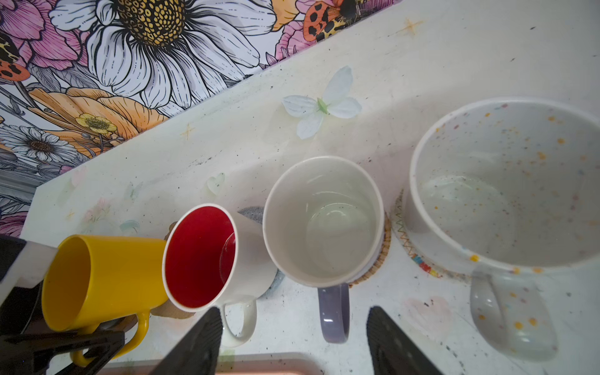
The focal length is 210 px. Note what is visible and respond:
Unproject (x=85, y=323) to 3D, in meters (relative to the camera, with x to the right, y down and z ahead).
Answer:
(-0.189, 0.107, 0.189)

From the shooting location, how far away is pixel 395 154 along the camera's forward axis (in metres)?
0.233

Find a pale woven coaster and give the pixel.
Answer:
(402, 233)

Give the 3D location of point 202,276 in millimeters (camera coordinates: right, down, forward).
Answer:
(-98, 80, 225)

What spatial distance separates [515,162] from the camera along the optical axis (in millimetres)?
145

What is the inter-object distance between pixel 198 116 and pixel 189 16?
0.445 feet

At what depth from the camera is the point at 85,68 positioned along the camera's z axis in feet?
1.125

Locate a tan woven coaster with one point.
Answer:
(385,239)

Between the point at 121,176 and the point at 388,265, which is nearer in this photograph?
the point at 388,265

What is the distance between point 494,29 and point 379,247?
28.4cm

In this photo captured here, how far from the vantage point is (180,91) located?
15.74 inches

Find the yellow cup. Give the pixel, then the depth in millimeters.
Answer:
(103, 279), 185 millimeters

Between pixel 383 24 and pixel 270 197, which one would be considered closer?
pixel 270 197

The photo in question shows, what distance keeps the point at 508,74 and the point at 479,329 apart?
237mm

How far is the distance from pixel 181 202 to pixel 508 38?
0.455m

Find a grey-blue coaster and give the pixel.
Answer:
[252, 213]

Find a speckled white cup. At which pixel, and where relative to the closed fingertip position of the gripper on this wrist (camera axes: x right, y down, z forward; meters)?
(506,195), offset (0.171, -0.051, 0.075)

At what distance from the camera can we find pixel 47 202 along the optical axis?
1.651 feet

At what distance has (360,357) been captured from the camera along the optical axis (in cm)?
19.0

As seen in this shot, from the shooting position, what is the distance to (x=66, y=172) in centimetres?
56.1

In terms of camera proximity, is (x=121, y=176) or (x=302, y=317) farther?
(x=121, y=176)

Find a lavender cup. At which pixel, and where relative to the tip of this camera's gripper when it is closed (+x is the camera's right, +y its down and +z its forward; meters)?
[324, 221], offset (0.031, -0.025, 0.131)

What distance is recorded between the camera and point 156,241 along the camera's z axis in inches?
9.53
